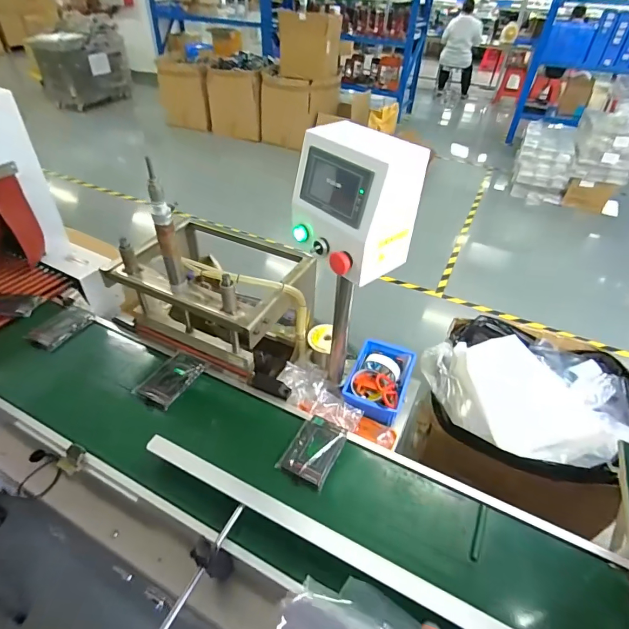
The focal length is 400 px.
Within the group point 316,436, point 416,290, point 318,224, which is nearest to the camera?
point 318,224

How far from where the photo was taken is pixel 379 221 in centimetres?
59.6

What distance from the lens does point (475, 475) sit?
3.432 ft

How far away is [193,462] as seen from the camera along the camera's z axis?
0.714 m

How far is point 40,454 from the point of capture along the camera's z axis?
823 millimetres

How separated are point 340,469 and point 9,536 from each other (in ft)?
4.385

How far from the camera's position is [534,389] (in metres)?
1.200

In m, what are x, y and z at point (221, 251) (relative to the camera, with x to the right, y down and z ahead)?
(-0.556, -0.381, 2.390)

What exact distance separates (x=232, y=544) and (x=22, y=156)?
108.8cm

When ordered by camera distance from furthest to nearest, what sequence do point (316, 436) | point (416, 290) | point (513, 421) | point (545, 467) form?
point (416, 290) → point (513, 421) → point (545, 467) → point (316, 436)

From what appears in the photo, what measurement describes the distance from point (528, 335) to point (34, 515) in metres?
1.820

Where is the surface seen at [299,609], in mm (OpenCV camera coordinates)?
(-15, 298, 400)

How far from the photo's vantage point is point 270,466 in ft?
2.435

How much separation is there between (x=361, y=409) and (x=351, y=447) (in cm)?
11.3

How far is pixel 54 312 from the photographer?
3.328 feet

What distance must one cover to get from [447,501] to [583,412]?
650 millimetres

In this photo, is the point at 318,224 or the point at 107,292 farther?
the point at 107,292

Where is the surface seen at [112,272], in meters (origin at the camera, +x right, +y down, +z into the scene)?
(-0.434, -0.090, 0.855)

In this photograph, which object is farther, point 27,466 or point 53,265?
point 53,265

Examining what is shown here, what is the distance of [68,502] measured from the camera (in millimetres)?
779

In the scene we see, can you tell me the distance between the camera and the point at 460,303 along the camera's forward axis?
231.0 cm

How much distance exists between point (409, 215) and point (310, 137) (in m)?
0.199

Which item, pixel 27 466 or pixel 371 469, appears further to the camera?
pixel 27 466
